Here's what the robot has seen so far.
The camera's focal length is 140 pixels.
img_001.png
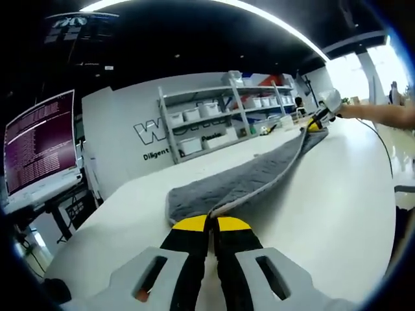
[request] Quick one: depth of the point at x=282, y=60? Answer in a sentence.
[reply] The scene depth at the point at x=282, y=60 is 3.18 m.
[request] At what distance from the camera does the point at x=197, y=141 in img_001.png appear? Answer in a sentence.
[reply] Along the camera's viewing axis, the point at x=197, y=141 in img_001.png is 2.57 m out.
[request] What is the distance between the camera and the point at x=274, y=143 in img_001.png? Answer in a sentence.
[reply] In camera coordinates, the point at x=274, y=143 in img_001.png has a depth of 0.67 m.
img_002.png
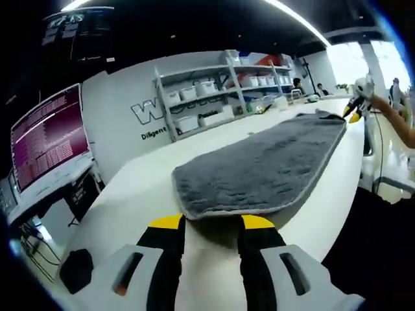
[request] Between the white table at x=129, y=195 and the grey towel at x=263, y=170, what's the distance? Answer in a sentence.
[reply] The Euclidean distance from the white table at x=129, y=195 to the grey towel at x=263, y=170 measures 0.33 m.
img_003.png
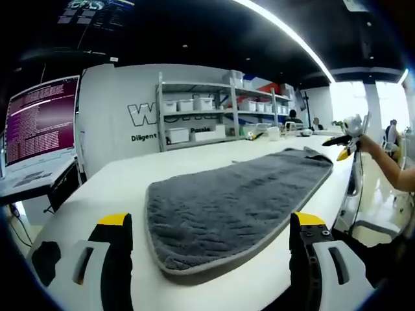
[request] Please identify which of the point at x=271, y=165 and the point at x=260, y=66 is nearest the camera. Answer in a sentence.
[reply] Depth-wise, of the point at x=271, y=165 and the point at x=260, y=66, the nearer is the point at x=271, y=165.
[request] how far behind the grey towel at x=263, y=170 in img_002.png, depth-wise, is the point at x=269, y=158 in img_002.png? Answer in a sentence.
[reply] The range offset of the point at x=269, y=158 in img_002.png beyond the grey towel at x=263, y=170 in img_002.png is 0.04 m.
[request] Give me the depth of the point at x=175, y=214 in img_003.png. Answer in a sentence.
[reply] The picture puts the point at x=175, y=214 in img_003.png at a depth of 0.22 m.
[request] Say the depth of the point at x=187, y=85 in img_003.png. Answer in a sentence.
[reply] The picture puts the point at x=187, y=85 in img_003.png at a depth of 2.39 m.
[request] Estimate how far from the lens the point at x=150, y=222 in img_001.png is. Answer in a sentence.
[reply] The scene depth at the point at x=150, y=222 in img_001.png is 0.22 m.
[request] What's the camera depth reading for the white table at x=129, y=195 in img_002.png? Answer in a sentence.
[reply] The range from the camera to the white table at x=129, y=195 in img_002.png is 0.32 m.
